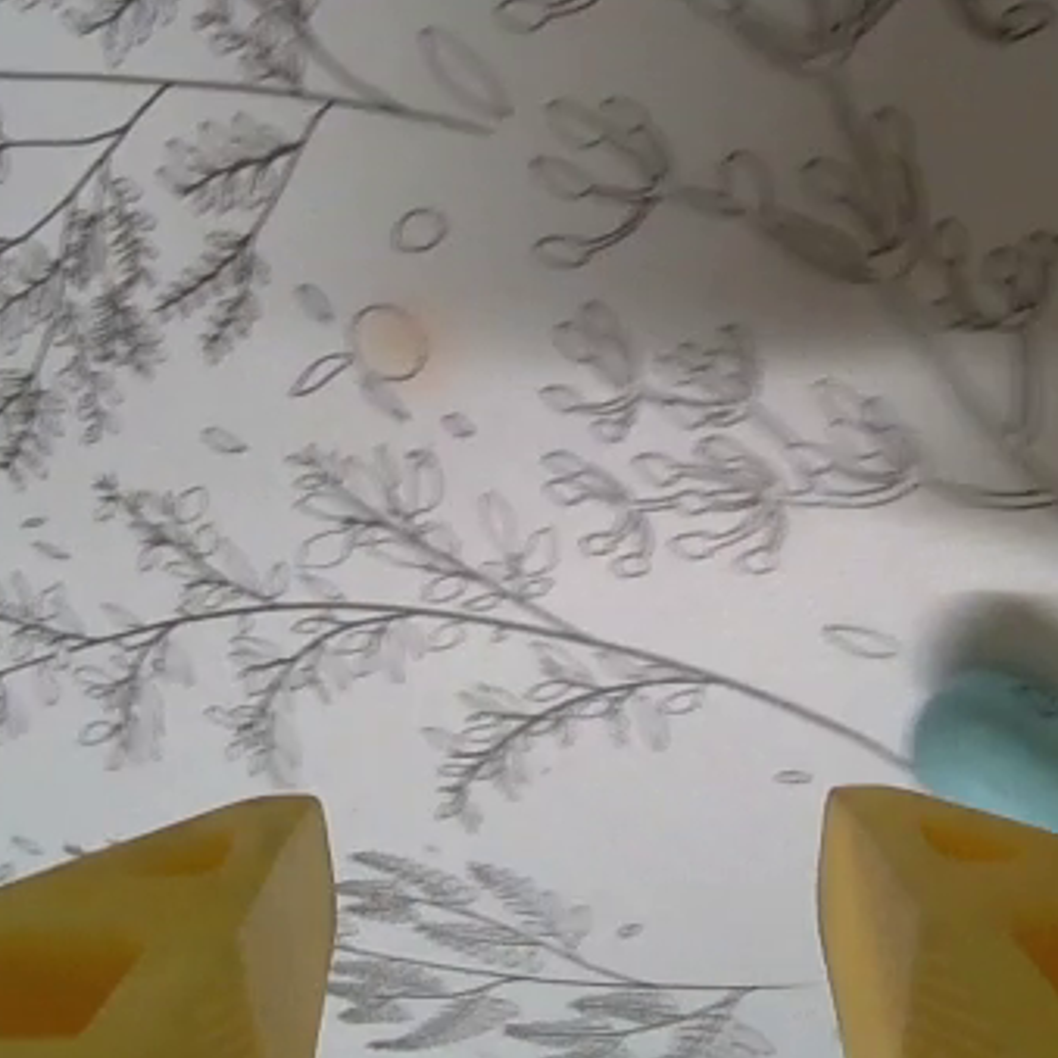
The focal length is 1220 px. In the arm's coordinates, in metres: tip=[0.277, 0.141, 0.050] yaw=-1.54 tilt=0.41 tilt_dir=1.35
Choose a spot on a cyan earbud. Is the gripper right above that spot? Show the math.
Cyan earbud: at (1022, 750)
Going straight down, the gripper lands at: (721, 600)
Gap right in the picture ≈ 0.031 m
Gap up in the picture ≈ -0.009 m
Picture right, in the arm's axes = (cos(yaw), sin(yaw)) = (cos(-1.54), sin(-1.54)) = (0.031, -1.000)
Picture up, in the arm's axes = (-sin(yaw), cos(yaw)) = (1.000, 0.031)
Move = gap right × picture right + gap up × picture up = 0.031 × (0.031, -1.000) + (-0.009) × (1.000, 0.031) = (-0.008, -0.031) m
New position = tip + move = (0.277, 0.141) + (-0.008, -0.031) = (0.269, 0.110) m
Length of the move = √((-0.008)² + (-0.031)²) = 0.032 m
Lined up (within 0.02 m)? 0.032 ≥ 0.02, so no
